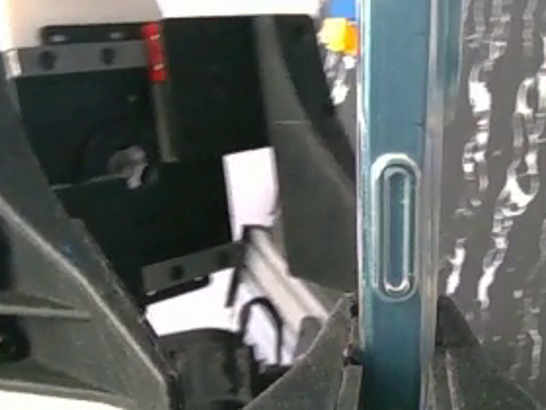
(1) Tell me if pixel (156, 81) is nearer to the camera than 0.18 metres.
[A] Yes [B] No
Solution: B
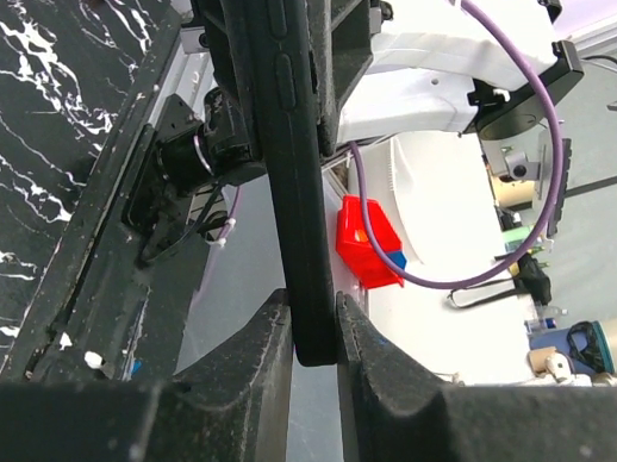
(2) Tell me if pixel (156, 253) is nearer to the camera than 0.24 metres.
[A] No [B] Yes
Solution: A
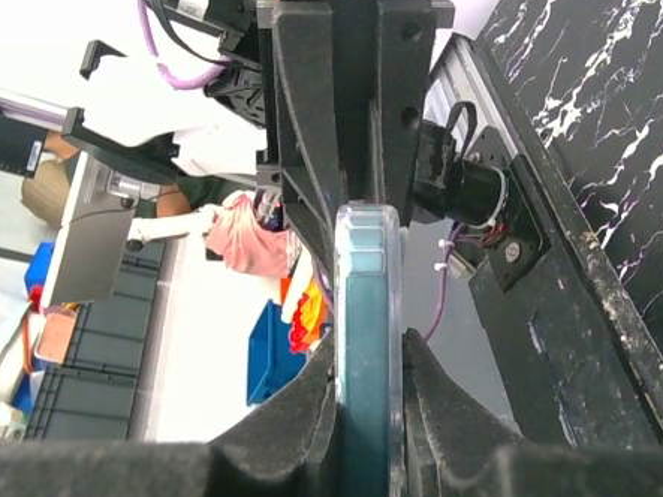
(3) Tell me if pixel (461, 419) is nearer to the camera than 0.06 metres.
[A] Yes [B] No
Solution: B
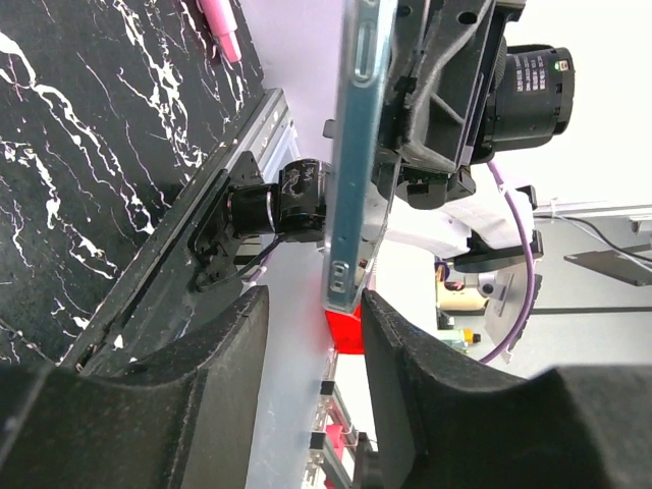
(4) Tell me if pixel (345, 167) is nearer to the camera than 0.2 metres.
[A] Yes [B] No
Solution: A
